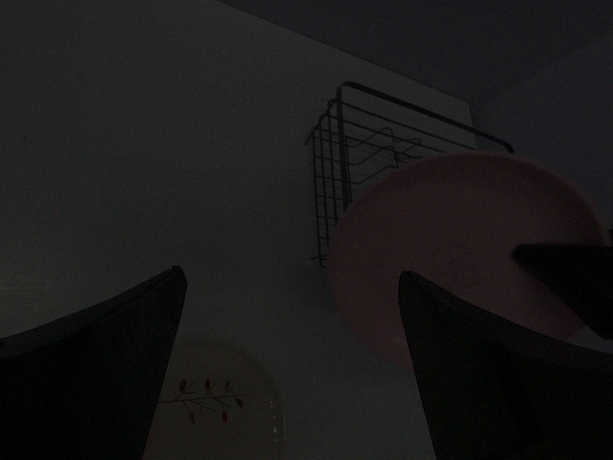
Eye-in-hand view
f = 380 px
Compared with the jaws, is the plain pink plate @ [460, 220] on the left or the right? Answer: right
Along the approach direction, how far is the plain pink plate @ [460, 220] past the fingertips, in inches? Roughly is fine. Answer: 4 in
